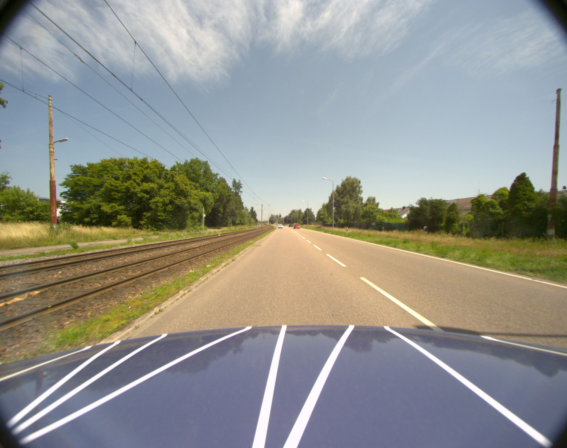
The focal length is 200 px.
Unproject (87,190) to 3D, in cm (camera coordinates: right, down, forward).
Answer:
(-2688, -489, 2719)

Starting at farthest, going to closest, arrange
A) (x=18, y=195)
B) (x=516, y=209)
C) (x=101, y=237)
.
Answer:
1. (x=18, y=195)
2. (x=101, y=237)
3. (x=516, y=209)

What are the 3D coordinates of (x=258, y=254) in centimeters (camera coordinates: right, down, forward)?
(-145, 161, 1123)

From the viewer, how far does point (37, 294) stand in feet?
14.8

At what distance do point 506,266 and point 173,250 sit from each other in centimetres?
1551

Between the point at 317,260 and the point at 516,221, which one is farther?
the point at 516,221

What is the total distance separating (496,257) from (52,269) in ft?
59.3

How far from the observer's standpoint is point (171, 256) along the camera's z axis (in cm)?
966

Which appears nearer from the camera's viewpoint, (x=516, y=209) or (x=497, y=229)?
(x=516, y=209)

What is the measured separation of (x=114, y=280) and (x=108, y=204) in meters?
28.4

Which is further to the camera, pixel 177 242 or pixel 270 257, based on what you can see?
pixel 177 242

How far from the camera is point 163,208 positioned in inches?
1153

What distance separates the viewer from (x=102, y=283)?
5785 mm

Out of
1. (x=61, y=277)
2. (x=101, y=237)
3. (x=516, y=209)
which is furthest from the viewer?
(x=101, y=237)

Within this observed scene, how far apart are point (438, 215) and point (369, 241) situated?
1289 centimetres

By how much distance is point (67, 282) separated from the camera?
5.71 meters

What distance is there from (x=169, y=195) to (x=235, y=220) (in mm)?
39647

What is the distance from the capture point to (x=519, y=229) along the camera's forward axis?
587 inches

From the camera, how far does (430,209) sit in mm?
23328

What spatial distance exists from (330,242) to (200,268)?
1257 centimetres

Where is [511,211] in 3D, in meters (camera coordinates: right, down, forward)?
(17.24, -1.10, 15.15)

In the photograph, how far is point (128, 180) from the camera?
28015 millimetres

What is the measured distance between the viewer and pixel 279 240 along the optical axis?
19700 millimetres
